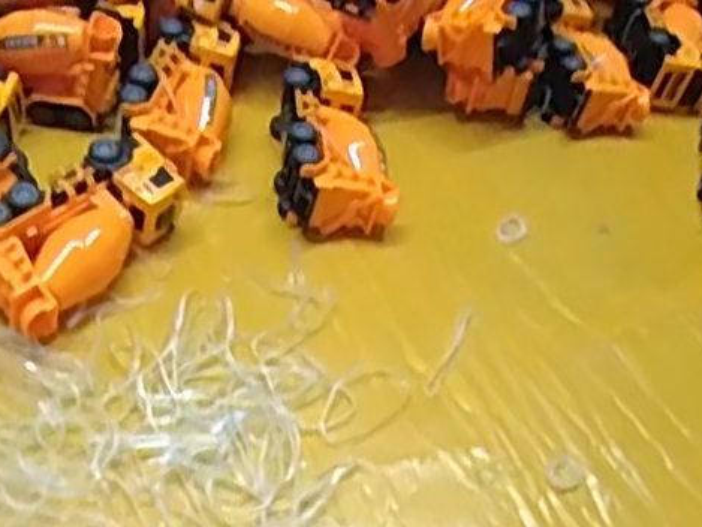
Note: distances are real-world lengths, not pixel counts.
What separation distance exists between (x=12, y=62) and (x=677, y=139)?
38.7 centimetres

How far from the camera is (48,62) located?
1.659ft

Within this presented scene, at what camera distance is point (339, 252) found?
0.49 m

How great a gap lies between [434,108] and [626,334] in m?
0.19

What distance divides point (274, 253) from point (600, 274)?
0.17 metres

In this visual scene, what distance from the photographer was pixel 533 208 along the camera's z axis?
536mm

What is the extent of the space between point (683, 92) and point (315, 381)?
320 mm

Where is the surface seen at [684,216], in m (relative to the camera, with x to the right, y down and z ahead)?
(0.185, -0.026, 0.561)

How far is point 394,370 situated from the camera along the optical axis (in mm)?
444

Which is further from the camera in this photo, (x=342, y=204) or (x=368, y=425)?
(x=342, y=204)

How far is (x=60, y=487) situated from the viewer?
0.38m

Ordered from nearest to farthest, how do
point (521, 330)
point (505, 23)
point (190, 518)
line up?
point (190, 518), point (521, 330), point (505, 23)

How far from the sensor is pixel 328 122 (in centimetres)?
52.3

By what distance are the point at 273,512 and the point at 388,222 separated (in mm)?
172

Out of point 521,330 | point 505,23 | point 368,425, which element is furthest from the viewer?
point 505,23

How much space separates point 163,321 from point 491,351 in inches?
5.89

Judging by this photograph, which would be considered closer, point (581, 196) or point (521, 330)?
point (521, 330)

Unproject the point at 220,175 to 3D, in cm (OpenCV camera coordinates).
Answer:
(-6.8, -4.6, 52.1)

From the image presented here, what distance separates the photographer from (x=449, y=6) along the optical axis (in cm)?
55.7

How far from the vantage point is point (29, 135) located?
1.717 ft

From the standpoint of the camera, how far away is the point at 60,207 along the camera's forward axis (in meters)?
0.44

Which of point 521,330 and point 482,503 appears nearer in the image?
point 482,503

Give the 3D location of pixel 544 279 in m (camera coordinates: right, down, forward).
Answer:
(0.096, 0.008, 0.503)
